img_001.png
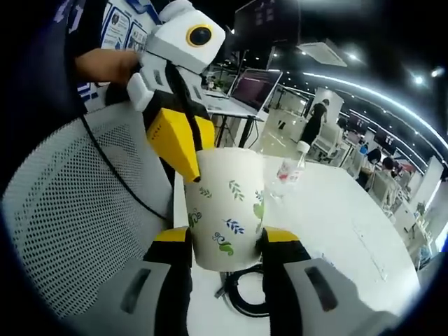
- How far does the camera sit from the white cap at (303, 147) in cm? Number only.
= 33.1
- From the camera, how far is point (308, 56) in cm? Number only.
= 283.0
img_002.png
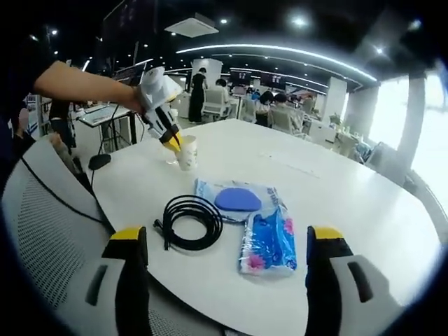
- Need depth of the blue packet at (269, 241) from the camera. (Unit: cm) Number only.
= 23.1
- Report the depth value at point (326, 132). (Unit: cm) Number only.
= 257.4
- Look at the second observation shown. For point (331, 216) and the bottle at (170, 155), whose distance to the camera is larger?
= bottle at (170, 155)
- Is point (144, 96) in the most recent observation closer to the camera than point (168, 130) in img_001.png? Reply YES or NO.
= NO
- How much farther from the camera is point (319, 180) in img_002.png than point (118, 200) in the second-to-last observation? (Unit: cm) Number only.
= 35.1
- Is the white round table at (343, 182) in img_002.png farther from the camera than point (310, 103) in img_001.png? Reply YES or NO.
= NO
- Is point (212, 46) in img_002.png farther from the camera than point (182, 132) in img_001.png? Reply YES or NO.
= YES
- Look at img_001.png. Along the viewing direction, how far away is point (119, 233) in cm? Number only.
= 13.7
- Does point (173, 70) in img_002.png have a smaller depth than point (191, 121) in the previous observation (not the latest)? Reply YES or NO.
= NO
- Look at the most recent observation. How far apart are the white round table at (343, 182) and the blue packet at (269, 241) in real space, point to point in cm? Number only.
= 53.6
